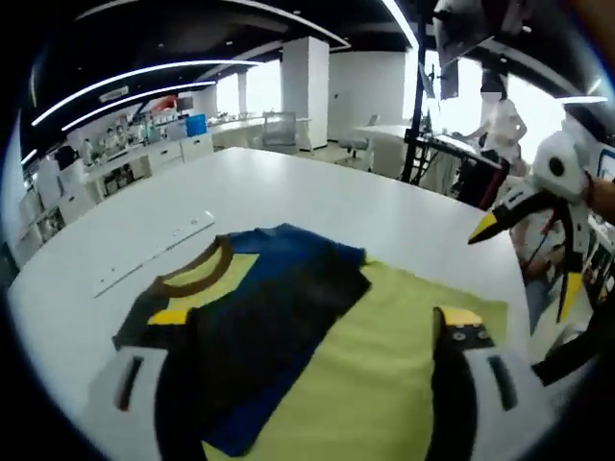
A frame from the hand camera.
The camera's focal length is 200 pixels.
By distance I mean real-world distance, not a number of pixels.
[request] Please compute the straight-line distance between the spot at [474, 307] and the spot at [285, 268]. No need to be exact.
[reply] 265 mm
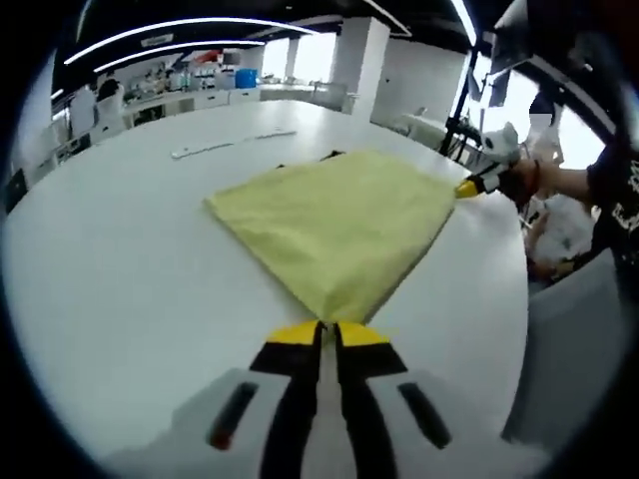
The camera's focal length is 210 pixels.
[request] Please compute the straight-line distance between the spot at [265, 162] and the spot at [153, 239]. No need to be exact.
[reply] 215 mm
